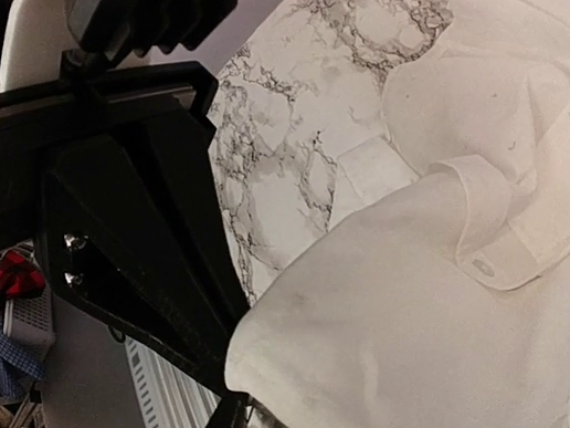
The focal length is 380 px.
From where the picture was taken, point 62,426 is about 0.513 meters away.
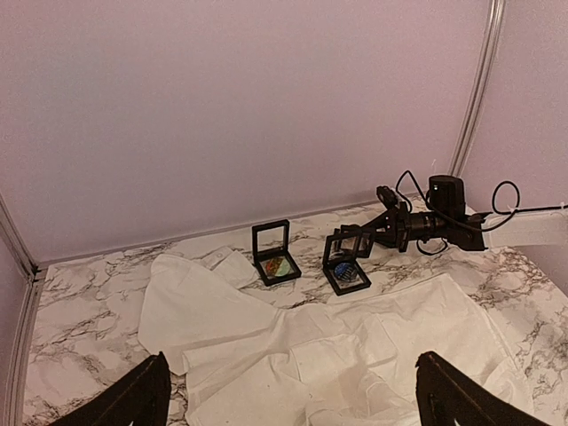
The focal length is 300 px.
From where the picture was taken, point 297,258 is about 0.583 meters away.
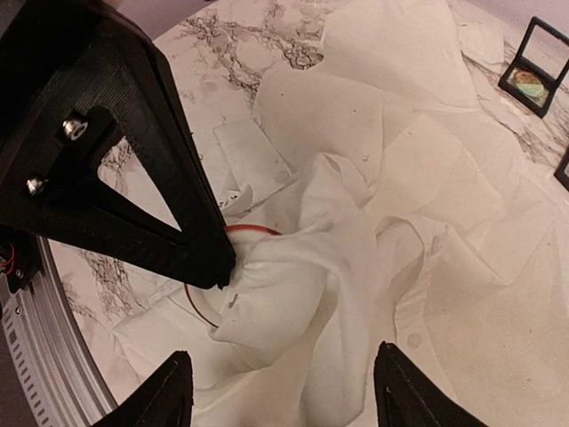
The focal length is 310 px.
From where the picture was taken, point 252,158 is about 0.278 meters away.
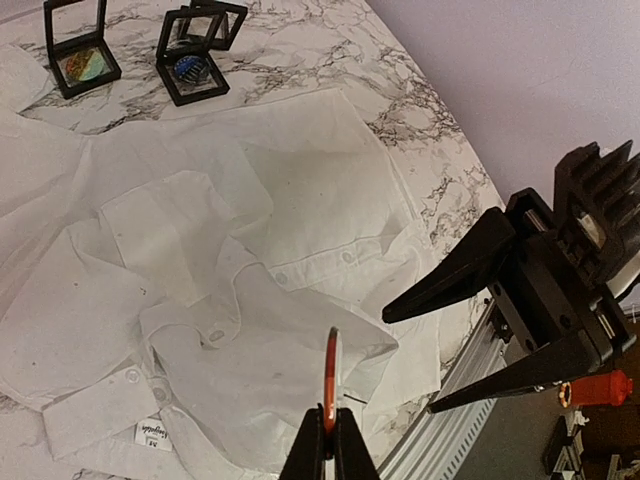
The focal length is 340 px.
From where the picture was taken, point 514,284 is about 0.177 meters away.
